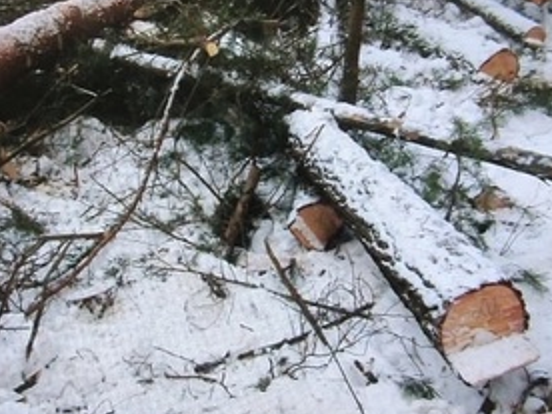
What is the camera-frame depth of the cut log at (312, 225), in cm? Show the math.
Edge pixels: (333, 207), (298, 243)
Actual size parallel to the image plane ≈ 20.3 cm
Size in the image = √((333 − 298)² + (243 − 207)²) = 50 px
Focal length ≈ 610 px
Distance = focal length × actual size ÷ size in the image = 610 × 20.3 ÷ 50 = 247.7 cm
